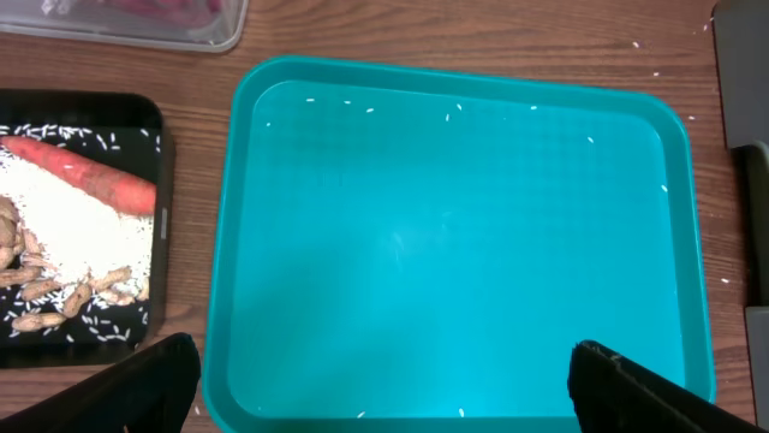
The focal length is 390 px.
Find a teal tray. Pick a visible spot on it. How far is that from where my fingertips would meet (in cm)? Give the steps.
Where the fingertips would meet: pixel (381, 356), depth ≈ 9.5 cm
Teal tray: pixel (457, 242), depth ≈ 33.2 cm
Forward = object depth − fingertip depth = 33.2 − 9.5 = 23.7 cm
Right of the fingertips ≈ 6.2 cm
Down from the fingertips ≈ -1.3 cm
Distance = √(forward² + right² + down²) = √(23.7² + 6.2² + (-1.3)²) = 24.5 cm
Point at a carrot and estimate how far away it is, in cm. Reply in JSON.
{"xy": [90, 179], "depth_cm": 27.5}
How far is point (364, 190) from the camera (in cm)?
32.9
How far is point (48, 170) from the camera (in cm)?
28.2
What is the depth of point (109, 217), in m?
0.288
